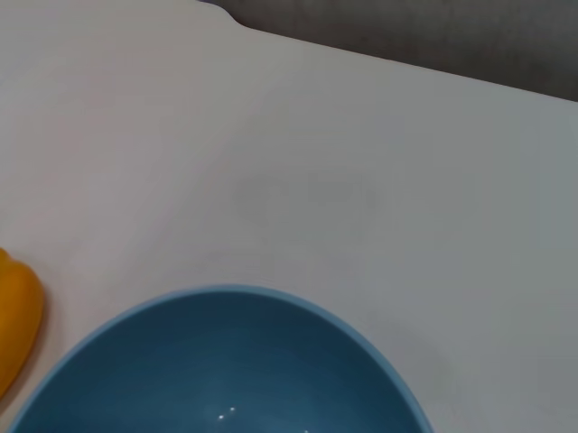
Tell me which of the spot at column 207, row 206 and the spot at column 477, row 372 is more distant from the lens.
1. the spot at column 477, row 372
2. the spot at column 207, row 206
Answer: 2.
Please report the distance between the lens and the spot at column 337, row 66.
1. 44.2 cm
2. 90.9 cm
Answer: 1.
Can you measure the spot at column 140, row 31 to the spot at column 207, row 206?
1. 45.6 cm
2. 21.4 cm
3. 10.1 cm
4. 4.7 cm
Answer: 2.
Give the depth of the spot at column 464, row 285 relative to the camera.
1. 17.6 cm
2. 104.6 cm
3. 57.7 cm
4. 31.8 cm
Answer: 4.
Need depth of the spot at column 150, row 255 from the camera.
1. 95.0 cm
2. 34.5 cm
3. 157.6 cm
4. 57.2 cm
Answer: 2.
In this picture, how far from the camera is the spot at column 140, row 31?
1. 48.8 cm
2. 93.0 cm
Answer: 1.
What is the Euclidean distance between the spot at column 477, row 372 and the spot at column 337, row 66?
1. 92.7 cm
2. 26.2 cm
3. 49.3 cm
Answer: 2.
